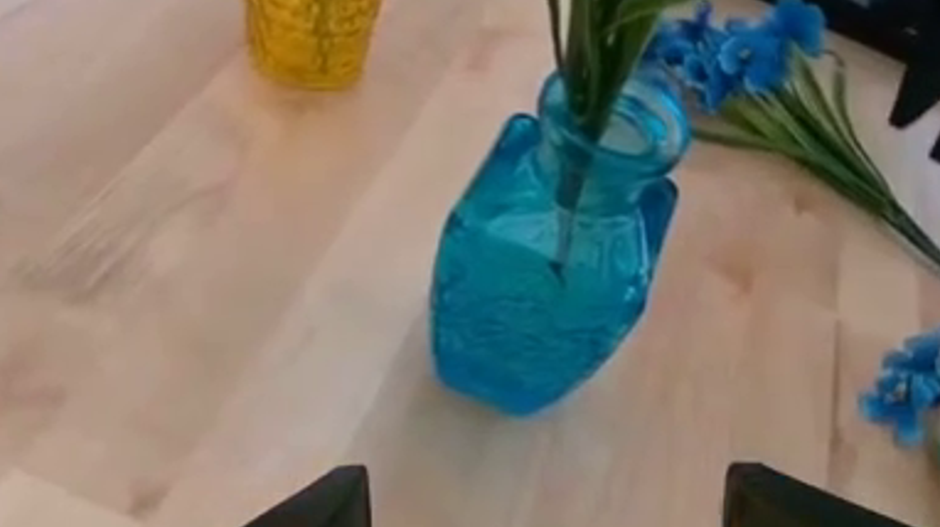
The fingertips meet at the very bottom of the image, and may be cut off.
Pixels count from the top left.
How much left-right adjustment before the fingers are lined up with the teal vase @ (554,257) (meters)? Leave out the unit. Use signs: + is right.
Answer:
0.016
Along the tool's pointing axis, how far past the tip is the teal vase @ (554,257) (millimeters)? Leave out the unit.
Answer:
154
